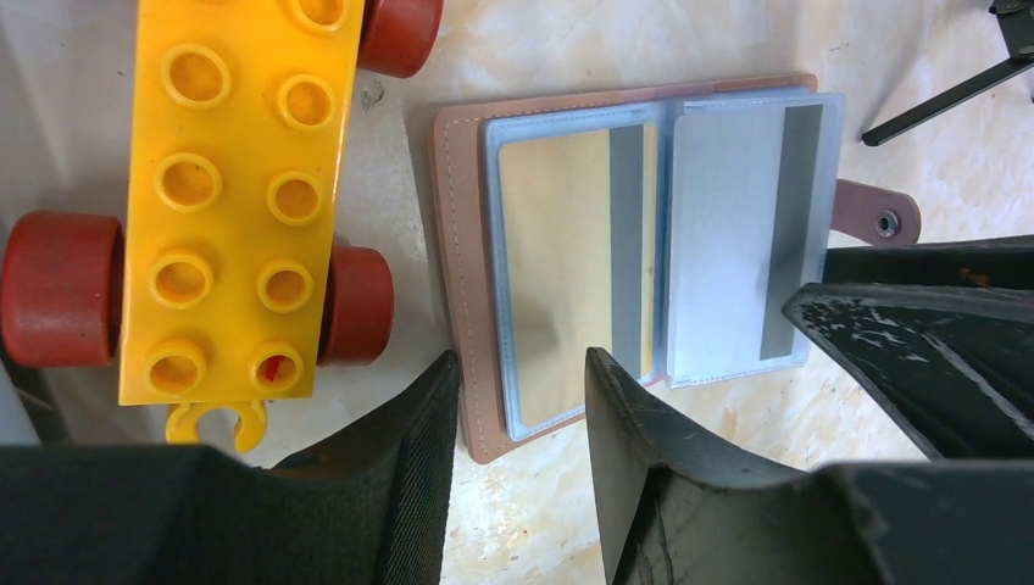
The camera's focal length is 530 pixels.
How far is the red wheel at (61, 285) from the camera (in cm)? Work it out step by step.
Real span ~ 2.5 cm
Opposite edges: (61, 212), (61, 366)
Span in pixels = 366 - 212 = 154 px
Depth = focal length * real span / span in pixels = 530 * 2.5 / 154 = 8.6 cm
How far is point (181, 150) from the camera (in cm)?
8.2
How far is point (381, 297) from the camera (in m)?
0.110
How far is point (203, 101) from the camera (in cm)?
7.9
